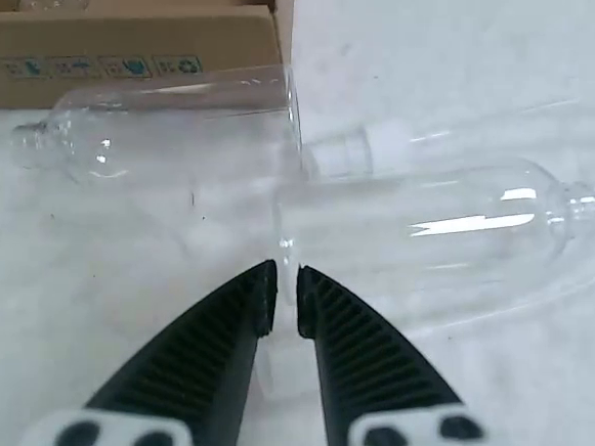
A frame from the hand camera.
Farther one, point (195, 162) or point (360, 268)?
point (195, 162)
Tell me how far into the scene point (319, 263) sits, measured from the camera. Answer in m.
approx. 0.186 m
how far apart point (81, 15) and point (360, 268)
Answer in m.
approx. 0.139 m
